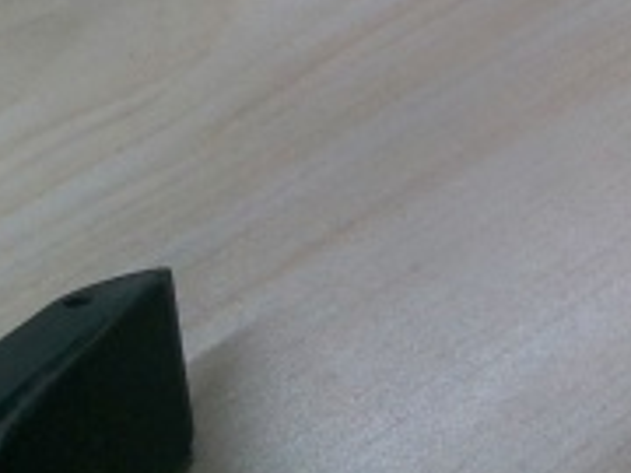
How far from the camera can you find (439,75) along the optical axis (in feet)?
0.41

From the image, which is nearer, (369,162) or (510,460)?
(510,460)

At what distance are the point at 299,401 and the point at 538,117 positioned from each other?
0.186 feet

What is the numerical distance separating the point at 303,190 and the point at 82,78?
0.145 feet

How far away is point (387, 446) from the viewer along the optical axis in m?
0.10

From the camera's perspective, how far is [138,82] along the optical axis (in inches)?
5.27

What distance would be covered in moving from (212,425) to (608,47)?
0.280ft

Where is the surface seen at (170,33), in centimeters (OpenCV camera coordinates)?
(-2.4, -3.5, 13.8)

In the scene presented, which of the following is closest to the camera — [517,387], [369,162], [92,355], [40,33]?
[92,355]

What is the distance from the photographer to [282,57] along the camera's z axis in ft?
0.43

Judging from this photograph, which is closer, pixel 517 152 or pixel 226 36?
pixel 517 152

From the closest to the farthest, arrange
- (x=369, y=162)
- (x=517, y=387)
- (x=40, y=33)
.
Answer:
(x=517, y=387) < (x=369, y=162) < (x=40, y=33)

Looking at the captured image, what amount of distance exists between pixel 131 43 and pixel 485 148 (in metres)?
0.06

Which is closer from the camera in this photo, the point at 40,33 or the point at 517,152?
the point at 517,152

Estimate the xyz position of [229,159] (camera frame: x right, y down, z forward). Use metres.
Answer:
(-0.013, -0.012, 0.124)

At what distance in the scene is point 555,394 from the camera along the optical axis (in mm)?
97

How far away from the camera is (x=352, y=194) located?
117 millimetres

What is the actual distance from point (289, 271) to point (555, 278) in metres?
0.04

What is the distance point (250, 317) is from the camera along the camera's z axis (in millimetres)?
111

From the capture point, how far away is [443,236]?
0.11 meters

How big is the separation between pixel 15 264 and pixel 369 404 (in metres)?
0.06

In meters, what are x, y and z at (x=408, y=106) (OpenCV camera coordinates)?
(0.015, -0.021, 0.122)

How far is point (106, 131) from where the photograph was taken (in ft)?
0.43
